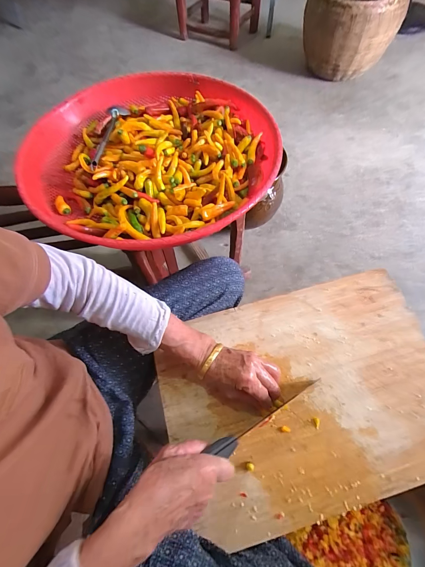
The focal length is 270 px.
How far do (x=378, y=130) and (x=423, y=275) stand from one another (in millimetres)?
679

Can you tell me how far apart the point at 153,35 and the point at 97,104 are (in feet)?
5.639

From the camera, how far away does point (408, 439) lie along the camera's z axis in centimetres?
39.9

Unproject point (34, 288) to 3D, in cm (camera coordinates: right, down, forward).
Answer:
(-19.4, 0.6, 29.9)

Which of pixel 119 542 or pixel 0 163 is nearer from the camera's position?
pixel 119 542

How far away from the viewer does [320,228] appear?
951 millimetres

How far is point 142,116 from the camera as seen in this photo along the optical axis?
0.584 m

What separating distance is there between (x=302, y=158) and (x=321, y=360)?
0.898m

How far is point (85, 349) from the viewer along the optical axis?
1.422 ft

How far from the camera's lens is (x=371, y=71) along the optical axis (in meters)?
1.310

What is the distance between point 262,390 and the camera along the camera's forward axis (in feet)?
1.236

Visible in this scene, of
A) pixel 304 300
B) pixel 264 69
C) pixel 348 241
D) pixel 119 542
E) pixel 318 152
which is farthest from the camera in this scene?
pixel 264 69

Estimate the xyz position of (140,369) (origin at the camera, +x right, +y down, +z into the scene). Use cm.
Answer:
(-12.3, 14.6, 46.6)

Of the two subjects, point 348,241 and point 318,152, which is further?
point 318,152

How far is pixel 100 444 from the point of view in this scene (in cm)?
34.6

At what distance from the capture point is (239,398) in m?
0.395

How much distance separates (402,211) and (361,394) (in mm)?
804

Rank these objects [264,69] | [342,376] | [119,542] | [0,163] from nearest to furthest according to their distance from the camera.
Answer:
[119,542] < [342,376] < [0,163] < [264,69]

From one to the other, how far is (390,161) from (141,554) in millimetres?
1300

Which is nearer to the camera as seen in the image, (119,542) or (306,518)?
(119,542)

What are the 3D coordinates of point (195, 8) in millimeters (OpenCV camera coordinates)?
(-102, -1650, 1649)

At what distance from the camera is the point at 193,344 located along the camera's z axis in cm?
39.1

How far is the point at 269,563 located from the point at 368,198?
40.99 inches
